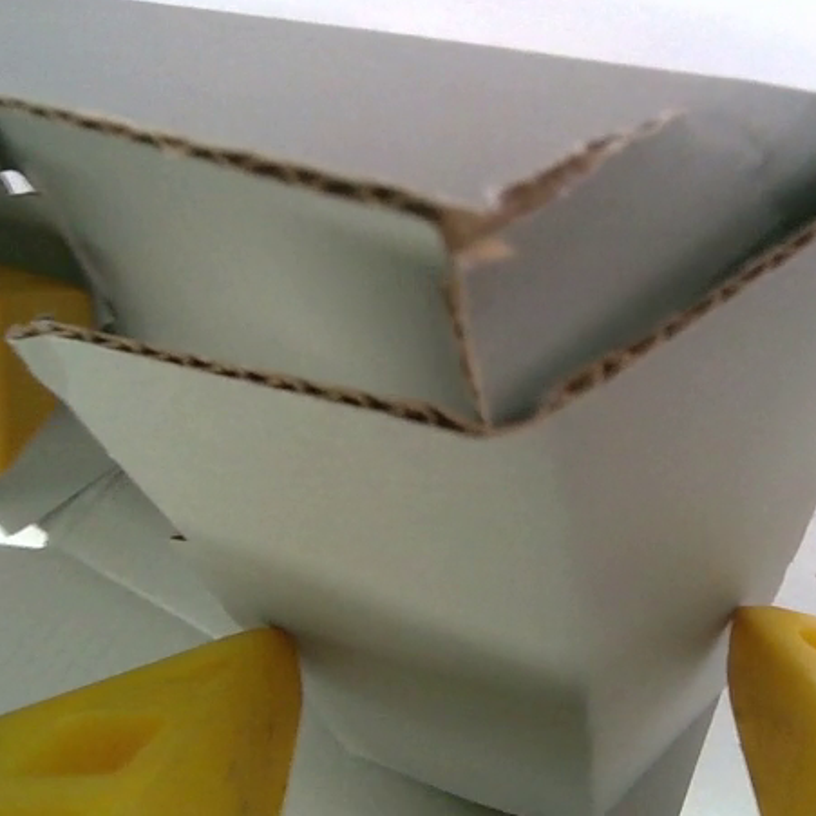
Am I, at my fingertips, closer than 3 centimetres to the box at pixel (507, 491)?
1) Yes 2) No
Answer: 2
